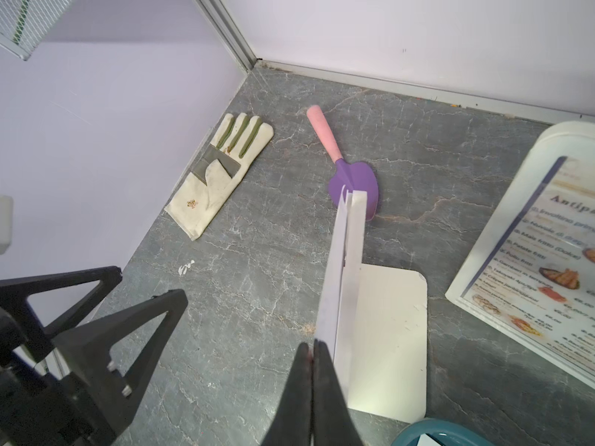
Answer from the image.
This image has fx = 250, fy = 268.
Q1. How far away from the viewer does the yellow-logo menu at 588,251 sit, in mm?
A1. 134 millimeters

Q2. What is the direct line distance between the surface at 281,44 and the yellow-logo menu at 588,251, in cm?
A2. 55.1 centimeters

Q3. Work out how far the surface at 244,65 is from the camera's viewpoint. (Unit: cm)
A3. 59.6 centimeters

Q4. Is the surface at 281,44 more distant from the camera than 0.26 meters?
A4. yes

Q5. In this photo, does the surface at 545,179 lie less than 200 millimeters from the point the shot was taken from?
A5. yes

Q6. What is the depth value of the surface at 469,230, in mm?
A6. 293 millimeters

